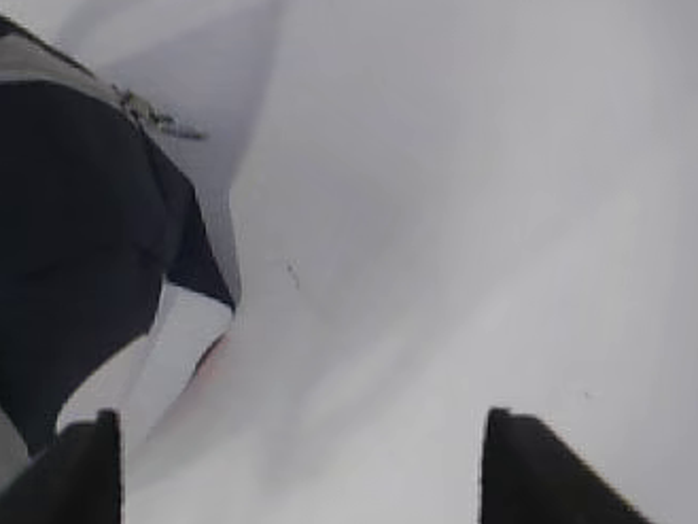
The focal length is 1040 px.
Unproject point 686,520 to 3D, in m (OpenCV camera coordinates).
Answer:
(0.128, 0.099, 0.404)

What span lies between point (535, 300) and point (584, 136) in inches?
2.75

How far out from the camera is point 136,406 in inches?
15.98

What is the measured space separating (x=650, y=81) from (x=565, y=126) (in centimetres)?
3.8

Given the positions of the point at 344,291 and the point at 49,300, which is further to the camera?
the point at 344,291

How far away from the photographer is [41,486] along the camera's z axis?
0.097m

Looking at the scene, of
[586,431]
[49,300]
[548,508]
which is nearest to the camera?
[548,508]

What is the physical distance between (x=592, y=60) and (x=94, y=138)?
0.249 meters

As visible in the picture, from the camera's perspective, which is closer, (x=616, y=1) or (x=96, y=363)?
(x=96, y=363)

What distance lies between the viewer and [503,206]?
1.408 ft

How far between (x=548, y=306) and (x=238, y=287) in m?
0.128

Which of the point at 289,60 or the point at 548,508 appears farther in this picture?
the point at 289,60

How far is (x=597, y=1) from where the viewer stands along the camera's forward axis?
43.7cm

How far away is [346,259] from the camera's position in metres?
0.434

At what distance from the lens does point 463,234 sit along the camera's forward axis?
42.9 cm

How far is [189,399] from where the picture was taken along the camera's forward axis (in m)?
0.433

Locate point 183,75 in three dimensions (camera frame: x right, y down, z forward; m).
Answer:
(-0.073, -0.082, 0.454)

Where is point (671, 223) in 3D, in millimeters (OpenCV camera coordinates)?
(128, -15, 420)

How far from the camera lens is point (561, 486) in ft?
0.326

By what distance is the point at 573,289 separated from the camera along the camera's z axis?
421 mm

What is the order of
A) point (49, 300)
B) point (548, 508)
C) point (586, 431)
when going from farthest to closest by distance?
point (586, 431), point (49, 300), point (548, 508)

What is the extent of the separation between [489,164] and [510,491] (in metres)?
0.337

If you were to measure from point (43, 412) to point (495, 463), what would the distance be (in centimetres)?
17.6
